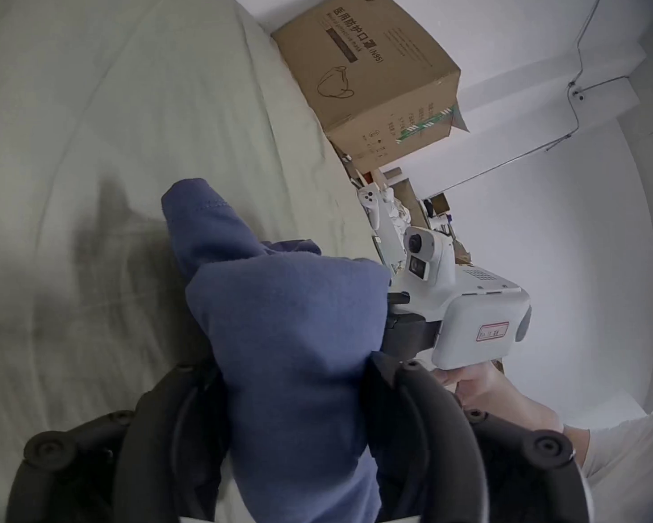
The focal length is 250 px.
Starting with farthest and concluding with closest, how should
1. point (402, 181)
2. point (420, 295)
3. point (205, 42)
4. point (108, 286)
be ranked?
point (402, 181)
point (205, 42)
point (420, 295)
point (108, 286)

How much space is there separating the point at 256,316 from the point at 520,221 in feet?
11.918

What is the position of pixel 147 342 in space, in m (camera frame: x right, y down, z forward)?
(-0.081, 0.039, 0.093)

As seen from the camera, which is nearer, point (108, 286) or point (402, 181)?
point (108, 286)

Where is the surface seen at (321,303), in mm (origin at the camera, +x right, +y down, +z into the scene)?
(-2, 15, 92)

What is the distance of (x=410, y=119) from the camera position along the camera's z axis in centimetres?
80.1

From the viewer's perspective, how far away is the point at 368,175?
1.243 metres

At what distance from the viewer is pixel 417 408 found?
0.067 meters

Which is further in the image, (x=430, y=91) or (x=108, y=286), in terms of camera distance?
(x=430, y=91)

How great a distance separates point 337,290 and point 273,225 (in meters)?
0.157

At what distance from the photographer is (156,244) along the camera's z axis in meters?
0.115

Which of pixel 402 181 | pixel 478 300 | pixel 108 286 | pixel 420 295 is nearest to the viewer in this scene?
pixel 108 286

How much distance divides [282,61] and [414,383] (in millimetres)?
952

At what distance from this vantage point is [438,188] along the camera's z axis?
2.794 m

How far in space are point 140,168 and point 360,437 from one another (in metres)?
0.183

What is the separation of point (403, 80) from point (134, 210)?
0.829 metres

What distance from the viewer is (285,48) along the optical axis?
0.756m

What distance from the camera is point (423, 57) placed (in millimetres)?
601

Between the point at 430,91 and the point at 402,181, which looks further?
the point at 402,181

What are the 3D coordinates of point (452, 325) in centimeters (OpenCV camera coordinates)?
(9.3, 4.7, 17.1)

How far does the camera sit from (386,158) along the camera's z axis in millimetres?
1106

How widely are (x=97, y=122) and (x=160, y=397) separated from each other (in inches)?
5.88

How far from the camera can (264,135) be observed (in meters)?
0.299
